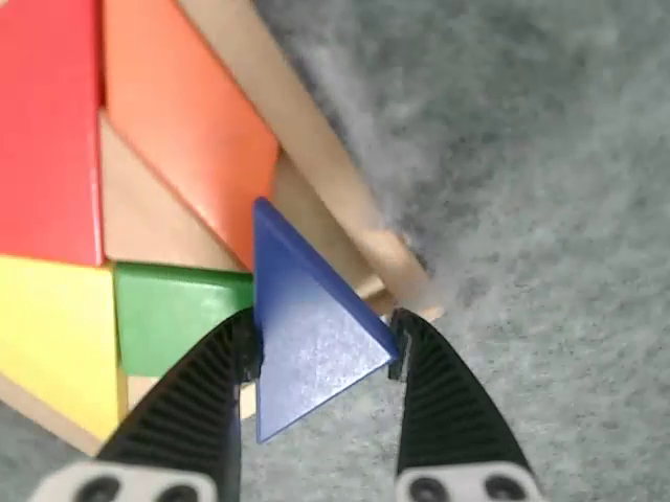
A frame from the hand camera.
Camera-to-surface at (585, 417) range? Use a full sentence.
Answer:
The range from the camera to the surface at (585, 417) is 6.7 inches.
How far is it from the wooden tray seen at (314, 167) over to the dark blue triangle seen at (303, 303)? Use a full sentence.
Answer:
Between the wooden tray seen at (314, 167) and the dark blue triangle seen at (303, 303), the distance is 1.2 inches.
Could you estimate how far the wooden tray seen at (314, 167) is from the camera? Use a full sentence.
Answer:
The camera is separated from the wooden tray seen at (314, 167) by 4.3 inches.
Give me the direct distance from the surface at (306, 22) to the surface at (585, 417). Use a full sentence.
Answer:
Measured in 3D, the distance from the surface at (306, 22) to the surface at (585, 417) is 6.3 inches.
From the surface at (529, 199), how far is the surface at (77, 483)? Use a full sentence.
Answer:
Measured point to point, the surface at (529, 199) and the surface at (77, 483) are 4.5 inches apart.
How far away does the dark blue triangle seen at (303, 303) sit from the point where this was shot? Use a full sentence.
Answer:
From where the picture was taken, the dark blue triangle seen at (303, 303) is about 4.2 inches away.
Looking at this photo, what's the depth of the surface at (529, 199)? Use a full sentence.
Answer:
The estimated depth of the surface at (529, 199) from the camera is 4.9 inches.
